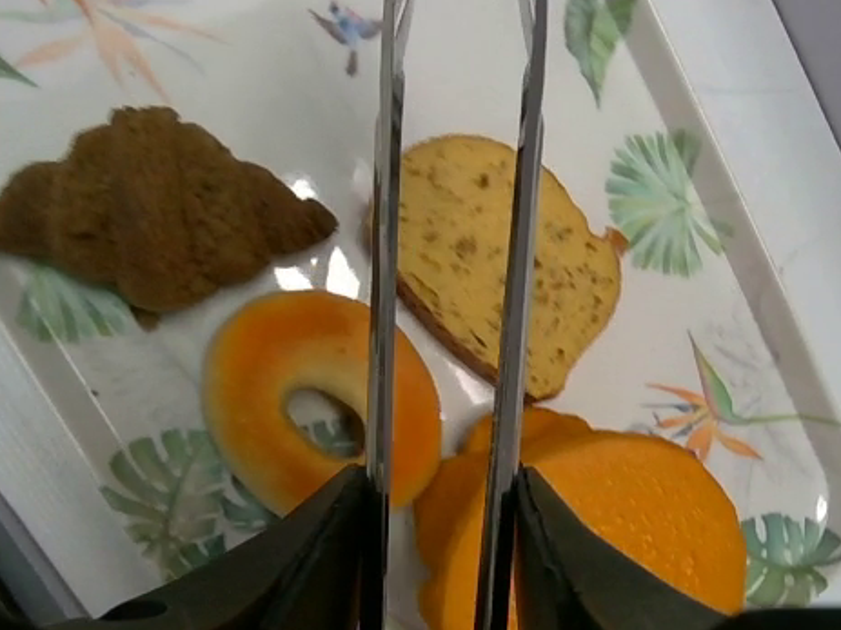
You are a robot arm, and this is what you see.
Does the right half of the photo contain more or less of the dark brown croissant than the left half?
less
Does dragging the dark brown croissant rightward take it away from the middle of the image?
no
